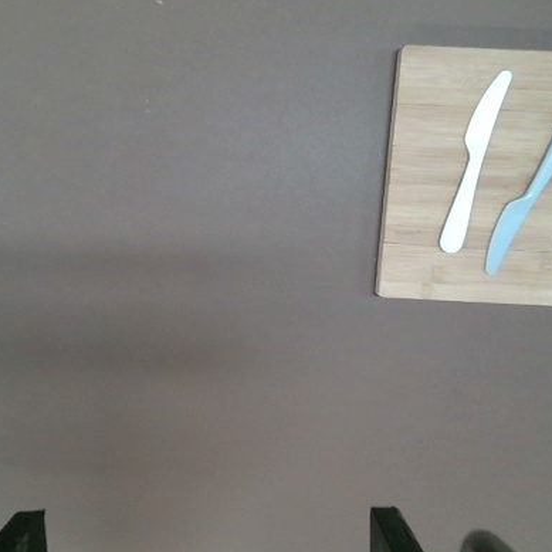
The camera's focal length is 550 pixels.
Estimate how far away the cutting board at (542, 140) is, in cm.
52.2
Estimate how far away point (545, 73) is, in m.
0.507
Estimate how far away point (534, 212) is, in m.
0.533
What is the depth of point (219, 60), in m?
0.519
